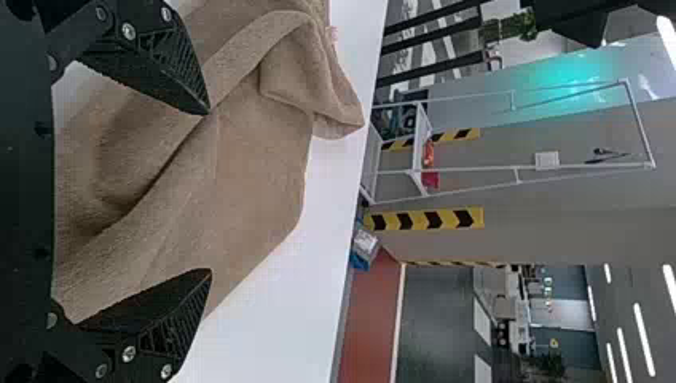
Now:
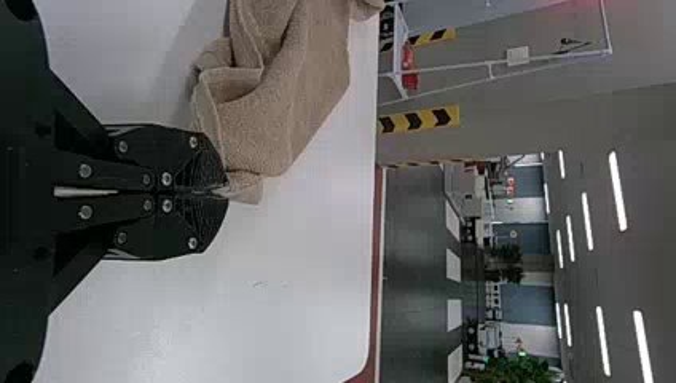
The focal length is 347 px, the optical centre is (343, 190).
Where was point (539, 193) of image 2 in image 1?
[582, 296]
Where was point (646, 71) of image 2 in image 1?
out of view
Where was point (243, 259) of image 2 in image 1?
out of view
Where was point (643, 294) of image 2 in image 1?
out of view
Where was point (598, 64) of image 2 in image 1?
[640, 176]
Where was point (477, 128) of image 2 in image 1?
[503, 233]
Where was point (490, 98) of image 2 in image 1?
[517, 202]
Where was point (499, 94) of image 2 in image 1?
[527, 200]
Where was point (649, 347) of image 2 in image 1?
out of view
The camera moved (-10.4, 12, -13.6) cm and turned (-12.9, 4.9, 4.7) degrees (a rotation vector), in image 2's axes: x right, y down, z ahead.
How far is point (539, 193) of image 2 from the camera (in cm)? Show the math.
Match in image 1: (582, 296)
Lens distortion: small
Without the rotation = (582, 296) rotated by (12.9, -4.9, -4.7) degrees = (537, 195)
Shift in x = 537 - 539 = -2 px, too small to triangulate
Depth by eye: about 1195.9 cm
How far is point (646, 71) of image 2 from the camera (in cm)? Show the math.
Match in image 1: out of view, so can't triangulate
Depth by eye: about 182.9 cm
